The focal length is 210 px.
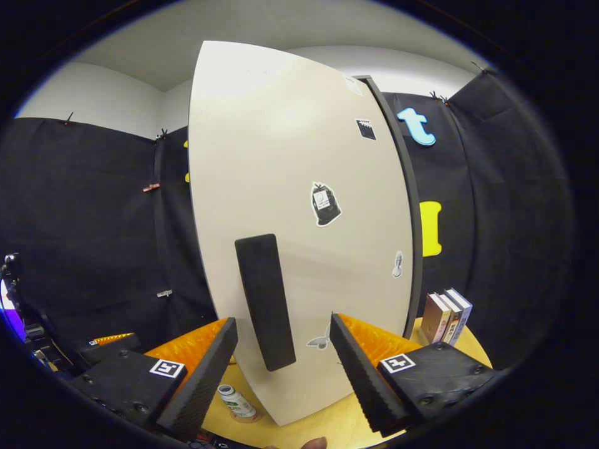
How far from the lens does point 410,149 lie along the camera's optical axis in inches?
36.58

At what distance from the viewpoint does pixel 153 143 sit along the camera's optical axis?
84.6 centimetres

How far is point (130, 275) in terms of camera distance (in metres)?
0.781

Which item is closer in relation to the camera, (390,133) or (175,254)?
(390,133)

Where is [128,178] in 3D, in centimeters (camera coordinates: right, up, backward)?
(-95.4, 30.9, -79.3)

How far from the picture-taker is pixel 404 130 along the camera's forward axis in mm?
919

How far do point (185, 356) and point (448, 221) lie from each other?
1267 millimetres

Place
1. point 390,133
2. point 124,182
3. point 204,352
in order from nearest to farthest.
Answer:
1. point 204,352
2. point 390,133
3. point 124,182

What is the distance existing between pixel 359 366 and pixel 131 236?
45.88 inches

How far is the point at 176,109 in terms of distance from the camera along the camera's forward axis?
878 mm

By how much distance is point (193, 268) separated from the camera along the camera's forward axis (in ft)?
2.746

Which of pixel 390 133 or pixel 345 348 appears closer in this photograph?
pixel 345 348

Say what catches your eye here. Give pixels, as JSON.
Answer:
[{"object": "cabinet door", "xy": [307, 206]}]

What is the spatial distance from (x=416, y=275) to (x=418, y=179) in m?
0.796

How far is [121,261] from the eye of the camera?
77.4cm

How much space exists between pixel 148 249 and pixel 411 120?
168.9cm

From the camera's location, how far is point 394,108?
36.04 inches

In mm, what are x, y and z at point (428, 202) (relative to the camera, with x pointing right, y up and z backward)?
(718, 137, -938)
